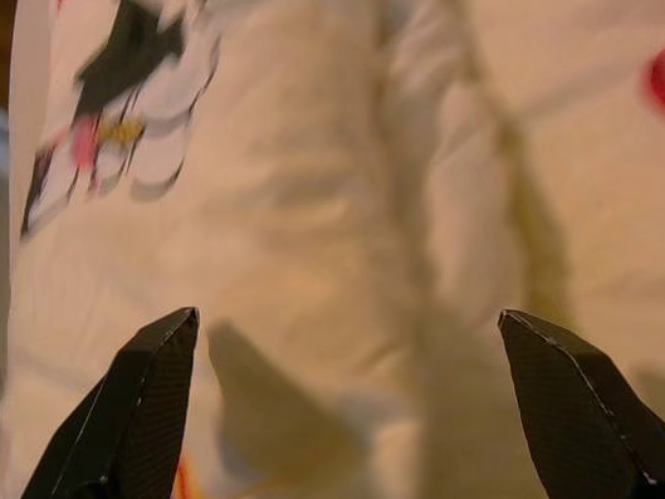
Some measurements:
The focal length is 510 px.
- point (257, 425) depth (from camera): 4.5in
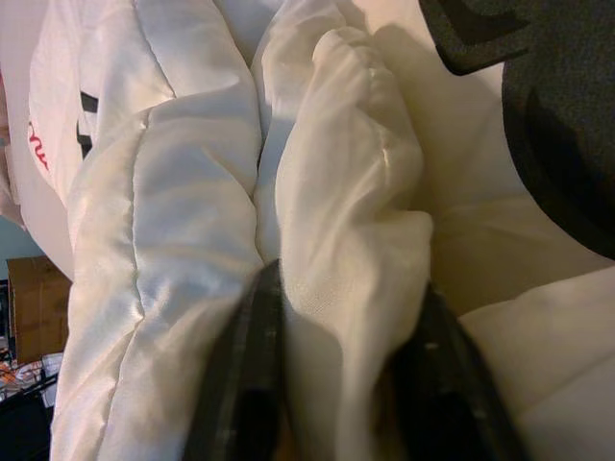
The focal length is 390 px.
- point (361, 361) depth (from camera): 2.5in
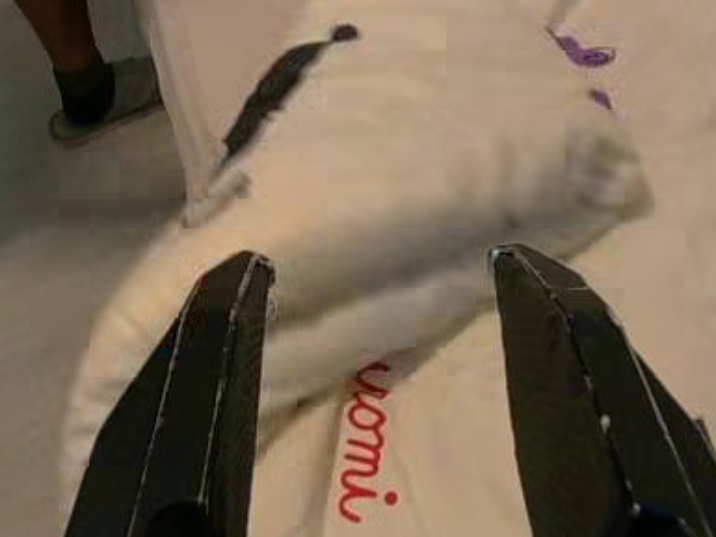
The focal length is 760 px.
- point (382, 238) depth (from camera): 15.9in
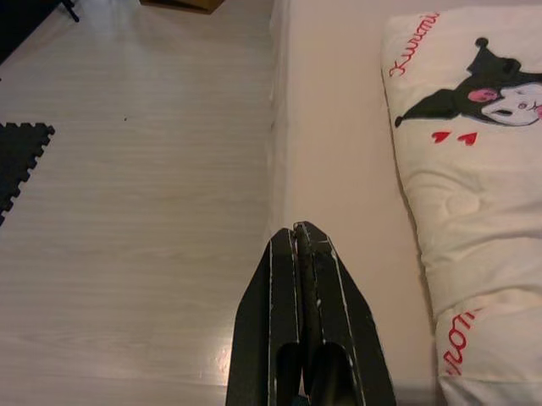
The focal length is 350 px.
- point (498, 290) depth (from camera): 13.3in
